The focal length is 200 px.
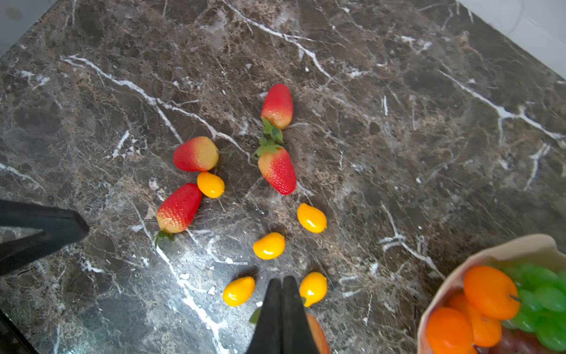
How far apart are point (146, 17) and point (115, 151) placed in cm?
19.4

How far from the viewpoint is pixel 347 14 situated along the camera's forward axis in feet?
0.957

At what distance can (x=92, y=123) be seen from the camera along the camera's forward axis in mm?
277

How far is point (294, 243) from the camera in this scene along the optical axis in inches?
10.00

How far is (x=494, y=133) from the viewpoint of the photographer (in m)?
0.269

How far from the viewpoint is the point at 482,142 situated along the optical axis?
26.8cm

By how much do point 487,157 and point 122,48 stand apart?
20.95 inches

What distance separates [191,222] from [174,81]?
7.40 inches

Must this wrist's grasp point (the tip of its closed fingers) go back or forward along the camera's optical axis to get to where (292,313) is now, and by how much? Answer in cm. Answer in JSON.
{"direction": "back", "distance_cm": 2.4}

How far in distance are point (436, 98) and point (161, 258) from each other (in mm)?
420

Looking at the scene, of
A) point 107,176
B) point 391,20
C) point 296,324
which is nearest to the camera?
point 296,324

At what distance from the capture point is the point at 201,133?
0.894ft

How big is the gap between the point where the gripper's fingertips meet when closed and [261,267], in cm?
16.9

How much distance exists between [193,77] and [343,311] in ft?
1.160

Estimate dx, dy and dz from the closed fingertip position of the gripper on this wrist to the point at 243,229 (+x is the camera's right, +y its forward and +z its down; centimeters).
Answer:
(-4.9, 16.2, 1.5)

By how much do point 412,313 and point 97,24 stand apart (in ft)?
1.883

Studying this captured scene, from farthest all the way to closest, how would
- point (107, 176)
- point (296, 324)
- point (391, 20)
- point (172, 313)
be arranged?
point (391, 20)
point (107, 176)
point (172, 313)
point (296, 324)

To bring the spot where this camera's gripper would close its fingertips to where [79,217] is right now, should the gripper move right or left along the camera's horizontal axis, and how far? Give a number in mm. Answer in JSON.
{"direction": "left", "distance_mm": 106}

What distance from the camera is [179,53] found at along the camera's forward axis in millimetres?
287

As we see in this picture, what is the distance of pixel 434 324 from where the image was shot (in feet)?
0.640

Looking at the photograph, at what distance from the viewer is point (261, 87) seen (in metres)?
0.280

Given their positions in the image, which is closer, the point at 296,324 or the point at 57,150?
the point at 296,324

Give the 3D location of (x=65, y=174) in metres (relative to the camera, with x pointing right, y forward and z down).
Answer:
(-0.297, 0.269, -0.001)

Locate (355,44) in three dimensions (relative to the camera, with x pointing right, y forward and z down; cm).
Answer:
(10.4, 28.6, -17.6)

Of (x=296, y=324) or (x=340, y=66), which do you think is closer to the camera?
(x=296, y=324)

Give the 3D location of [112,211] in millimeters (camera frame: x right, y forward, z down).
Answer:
(-226, 262, 44)

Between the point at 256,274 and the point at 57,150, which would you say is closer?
the point at 256,274
